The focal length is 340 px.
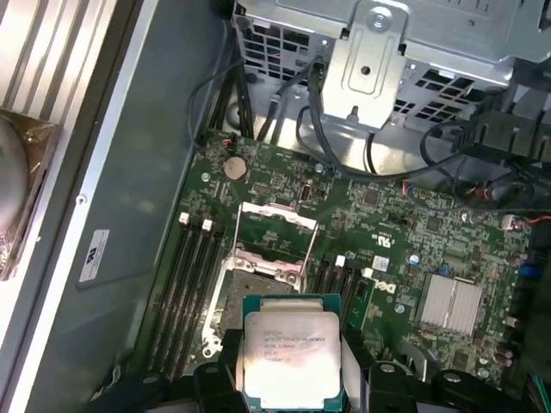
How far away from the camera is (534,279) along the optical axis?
288 mm

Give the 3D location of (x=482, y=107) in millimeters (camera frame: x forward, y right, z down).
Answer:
(248, 153, -75)

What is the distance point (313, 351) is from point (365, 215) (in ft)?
0.559

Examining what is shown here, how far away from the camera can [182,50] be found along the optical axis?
222 millimetres

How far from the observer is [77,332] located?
0.199 metres

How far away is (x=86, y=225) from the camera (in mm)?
159

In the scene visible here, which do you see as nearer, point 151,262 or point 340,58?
point 340,58

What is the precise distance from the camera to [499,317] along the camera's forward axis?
291 millimetres

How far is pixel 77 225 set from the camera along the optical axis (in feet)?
0.505

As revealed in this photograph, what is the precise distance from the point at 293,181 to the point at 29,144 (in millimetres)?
252

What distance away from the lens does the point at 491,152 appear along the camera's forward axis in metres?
0.236

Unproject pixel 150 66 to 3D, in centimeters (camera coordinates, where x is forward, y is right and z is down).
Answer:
(17.8, -6.5, -7.5)

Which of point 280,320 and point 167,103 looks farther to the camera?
point 167,103

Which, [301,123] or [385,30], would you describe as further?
[301,123]

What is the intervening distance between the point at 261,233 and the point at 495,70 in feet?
0.687

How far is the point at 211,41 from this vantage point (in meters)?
0.276

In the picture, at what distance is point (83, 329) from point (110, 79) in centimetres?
14.7

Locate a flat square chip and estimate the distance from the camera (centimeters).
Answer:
(293, 356), 15.3 centimeters

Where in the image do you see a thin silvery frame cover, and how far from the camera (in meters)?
(277, 225), 0.301 meters
